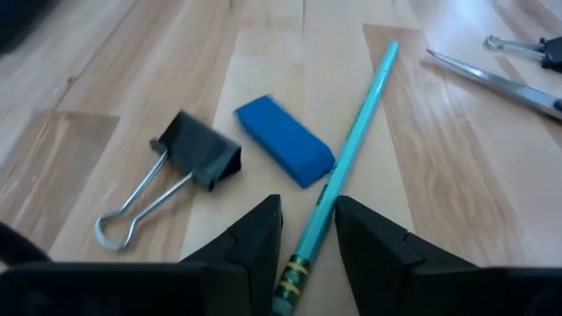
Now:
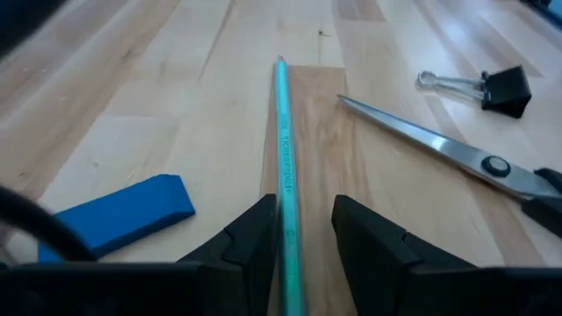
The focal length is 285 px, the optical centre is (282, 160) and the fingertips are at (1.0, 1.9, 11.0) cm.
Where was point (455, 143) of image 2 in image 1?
[528, 89]
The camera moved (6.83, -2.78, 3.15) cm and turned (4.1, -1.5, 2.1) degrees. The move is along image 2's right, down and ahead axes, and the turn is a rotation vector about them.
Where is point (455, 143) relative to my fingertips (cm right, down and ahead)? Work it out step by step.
Same point in image 1: (528, 89)
Lens distortion: small
Without the rotation = (528, 89) rotated by (-4.1, 1.5, -2.1) degrees = (535, 100)
Shift in x = 535 - 455 = 80 px
Pixels from centre = 535 - 282 = 253 px
Depth = (focal length * move right - pixels from centre * move ahead) / shift = (285 * 6.83 - 253 * 3.15) / 80 = (1946.55 - 796.95) / 80 = 1149.6 / 80 = 14.4 cm
Right of the camera = (x - centre x) * depth / focal length = (455 - 282) * 14.4 / 285 = 8.7 cm
Down from the camera = (y - centre y) * depth / focal length = (143 - 160) * 14.4 / 285 = -0.9 cm
Offset = (right, down, depth) - fingertips = (8.7, -0.9, 14.4) - (1.0, 1.9, 11.0) = (7.7, -2.8, 3.4) cm
Would the fingertips close on that exact spot? no
